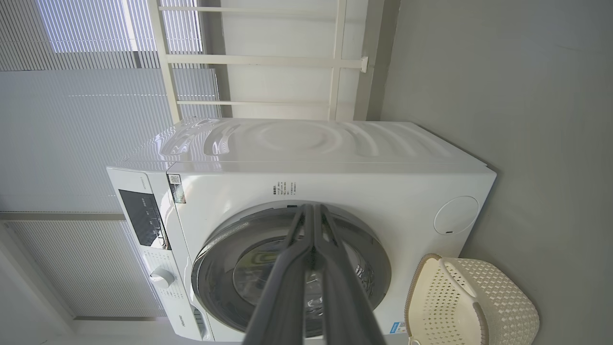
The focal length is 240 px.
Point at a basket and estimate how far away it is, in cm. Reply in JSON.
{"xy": [486, 307], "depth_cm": 38.4}
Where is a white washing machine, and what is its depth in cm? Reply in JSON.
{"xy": [213, 185], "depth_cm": 44.5}
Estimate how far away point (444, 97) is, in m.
0.690
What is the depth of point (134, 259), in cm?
156.8
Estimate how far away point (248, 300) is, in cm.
62.1
